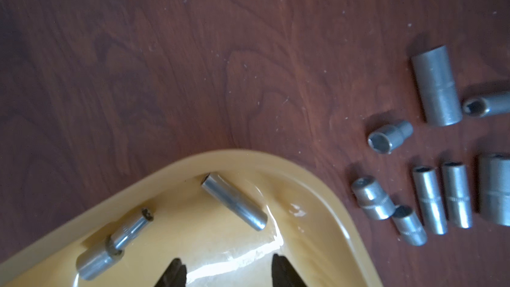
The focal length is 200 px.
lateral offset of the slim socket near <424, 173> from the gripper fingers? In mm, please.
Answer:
right: 137
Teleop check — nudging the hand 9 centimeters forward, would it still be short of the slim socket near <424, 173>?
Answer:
No.
